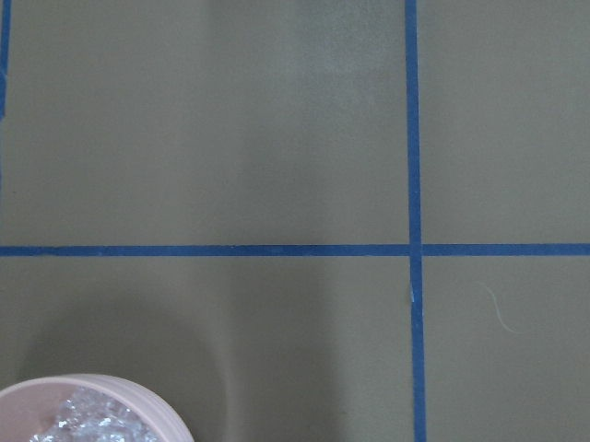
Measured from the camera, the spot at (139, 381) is 39.0 cm away.
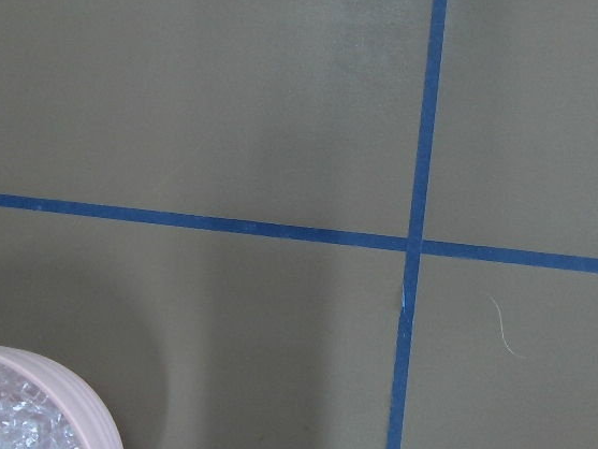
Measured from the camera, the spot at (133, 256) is 38.0 cm away.
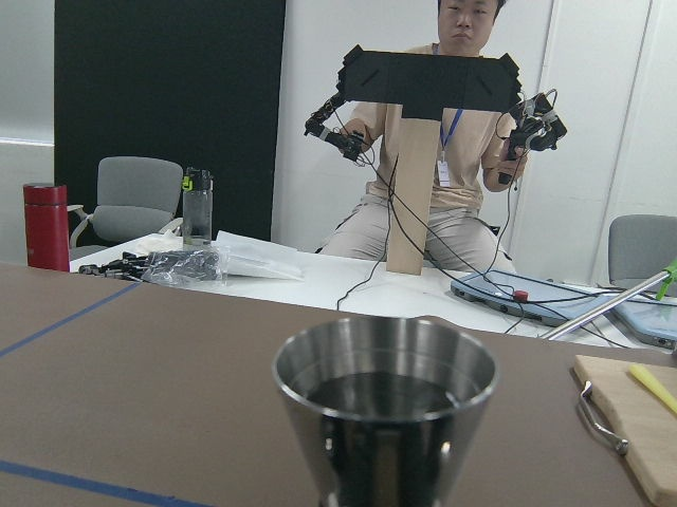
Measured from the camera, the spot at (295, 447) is 40.6 cm away.
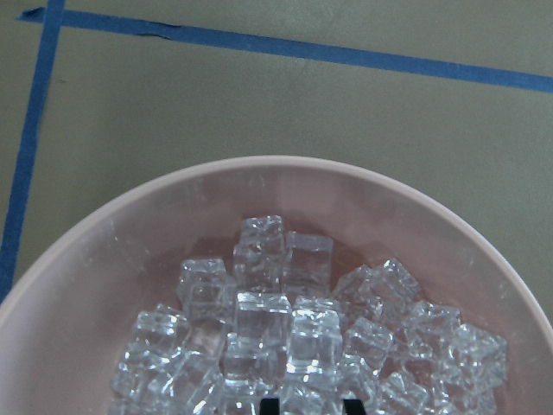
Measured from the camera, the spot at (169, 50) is 23.4 cm away.
